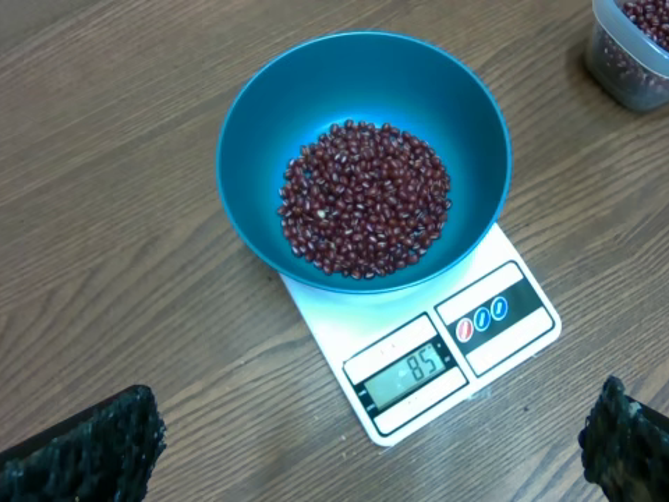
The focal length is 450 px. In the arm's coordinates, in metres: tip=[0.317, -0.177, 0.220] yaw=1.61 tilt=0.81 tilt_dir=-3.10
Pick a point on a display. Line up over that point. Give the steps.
Display: at (390, 384)
Going straight down, the gripper lands at: (380, 416)
Offset right in the image ~ 0.007 m
Offset up in the image ~ 0.021 m
Image right, in the arm's axes = (cos(yaw), sin(yaw)) = (cos(1.61), sin(1.61)) = (-0.039, 0.999)
Image up, in the arm's axes = (-sin(yaw), cos(yaw)) = (-0.999, -0.039)
Move = offset right * image right + offset up * image up = 0.007 * (-0.039, 0.999) + 0.021 * (-0.999, -0.039) = (-0.021, 0.006) m
Goal = tip + move = (0.317, -0.177) + (-0.021, 0.006) = (0.296, -0.171) m
Length of the move = sqrt((-0.021)**2 + 0.006**2) = 0.022 m
Already lined up (within 0.02 m)? 0.022 >= 0.02, so no
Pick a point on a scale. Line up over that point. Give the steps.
Scale: at (418, 343)
Going straight down, the gripper lands at: (380, 416)
Offset right in the image ~ 0.026 m
Offset up in the image ~ 0.047 m
Image right, in the arm's axes = (cos(yaw), sin(yaw)) = (cos(1.61), sin(1.61)) = (-0.039, 0.999)
Image up, in the arm's axes = (-sin(yaw), cos(yaw)) = (-0.999, -0.039)
Move = offset right * image right + offset up * image up = 0.026 * (-0.039, 0.999) + 0.047 * (-0.999, -0.039) = (-0.048, 0.024) m
Goal = tip + move = (0.317, -0.177) + (-0.048, 0.024) = (0.269, -0.153) m
Length of the move = sqrt((-0.048)**2 + 0.024**2) = 0.054 m
Already lined up (within 0.02 m)? 0.054 >= 0.02, so no
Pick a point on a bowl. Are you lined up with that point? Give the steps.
Bowl: at (375, 77)
Going straight down, the gripper lands at: (380, 416)
Offset right in the image ~ -0.005 m
Offset up in the image ~ 0.219 m
Image right, in the arm's axes = (cos(yaw), sin(yaw)) = (cos(1.61), sin(1.61)) = (-0.039, 0.999)
Image up, in the arm's axes = (-sin(yaw), cos(yaw)) = (-0.999, -0.039)
Move = offset right * image right + offset up * image up = -0.005 * (-0.039, 0.999) + 0.219 * (-0.999, -0.039) = (-0.219, -0.014) m
Goal = tip + move = (0.317, -0.177) + (-0.219, -0.014) = (0.098, -0.191) m
Length of the move = sqrt((-0.219)**2 + (-0.014)**2) = 0.219 m
Lined up (within 0.02 m)? 0.219 >= 0.02, so no
